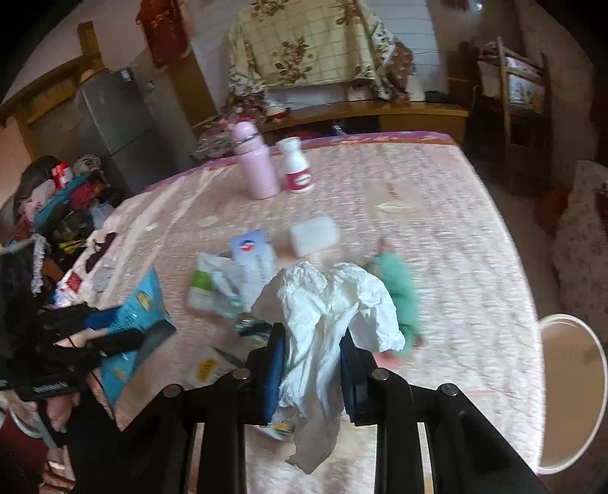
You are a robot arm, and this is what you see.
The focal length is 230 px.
Query: How far back is the white bottle at (x=296, y=165) relative to the blue-and-white box at (x=253, y=253), as seen by the camera in inches? Return JSON.
Result: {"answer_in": 4.8}
Query: how far past the green cloth at (x=399, y=281) is the pink bottle at (x=255, y=165), depth-wise
Give it in inches. Return JSON.
Result: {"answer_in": 8.3}
Query: What's the range from the camera to the spot at (x=154, y=182) in inches? Return JSON.
Result: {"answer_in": 61.9}
Query: Determine whether the spot at (x=162, y=353) is located at a distance greater than 4.5 inches from the camera. Return JSON.
Result: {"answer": true}
